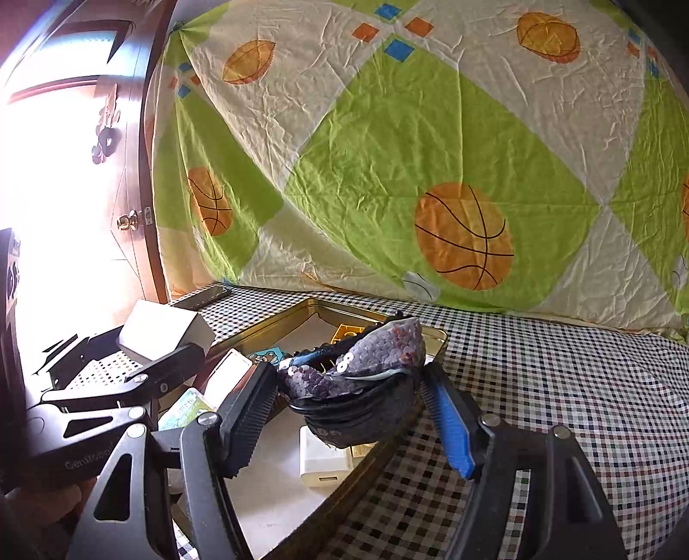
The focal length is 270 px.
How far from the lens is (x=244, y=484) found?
0.150 m

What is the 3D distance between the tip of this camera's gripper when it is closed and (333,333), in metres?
0.220

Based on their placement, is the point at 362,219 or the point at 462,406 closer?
the point at 462,406

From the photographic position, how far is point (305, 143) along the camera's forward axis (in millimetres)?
384

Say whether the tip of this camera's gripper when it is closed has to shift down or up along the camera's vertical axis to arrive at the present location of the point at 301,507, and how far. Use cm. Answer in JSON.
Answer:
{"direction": "down", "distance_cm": 10.8}

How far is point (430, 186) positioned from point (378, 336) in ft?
1.019

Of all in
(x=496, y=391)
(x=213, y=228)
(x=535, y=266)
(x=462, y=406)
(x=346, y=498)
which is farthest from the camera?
(x=213, y=228)

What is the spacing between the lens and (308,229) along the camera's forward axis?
466 millimetres

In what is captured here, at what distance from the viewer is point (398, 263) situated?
1.369 ft

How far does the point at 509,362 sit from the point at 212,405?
13.16 inches

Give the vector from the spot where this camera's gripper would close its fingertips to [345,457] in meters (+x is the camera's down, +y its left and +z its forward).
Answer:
(0.075, 0.003, 0.031)

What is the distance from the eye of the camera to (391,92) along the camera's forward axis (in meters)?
0.306

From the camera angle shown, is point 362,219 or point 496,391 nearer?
point 496,391

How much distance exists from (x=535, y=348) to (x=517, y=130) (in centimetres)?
31.0

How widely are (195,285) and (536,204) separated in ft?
2.615

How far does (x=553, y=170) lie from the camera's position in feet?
0.853

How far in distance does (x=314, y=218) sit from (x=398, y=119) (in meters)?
0.221

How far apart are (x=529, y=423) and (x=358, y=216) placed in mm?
367

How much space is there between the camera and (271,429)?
20.7 cm

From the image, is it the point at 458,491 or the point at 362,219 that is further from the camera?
the point at 362,219

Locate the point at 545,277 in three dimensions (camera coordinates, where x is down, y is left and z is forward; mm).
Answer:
(-29, -301, 319)

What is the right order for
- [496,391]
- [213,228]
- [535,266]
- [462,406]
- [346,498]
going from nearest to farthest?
[462,406], [346,498], [496,391], [535,266], [213,228]

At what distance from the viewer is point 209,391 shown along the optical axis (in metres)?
0.212

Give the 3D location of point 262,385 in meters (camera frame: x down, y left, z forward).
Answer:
(0.035, 0.033, 0.096)

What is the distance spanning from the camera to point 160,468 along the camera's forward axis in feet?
0.179

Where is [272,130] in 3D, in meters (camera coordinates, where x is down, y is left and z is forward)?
(-0.297, 0.134, 0.391)

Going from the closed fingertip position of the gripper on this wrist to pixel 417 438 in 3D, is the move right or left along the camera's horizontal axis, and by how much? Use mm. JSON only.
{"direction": "right", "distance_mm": 59}
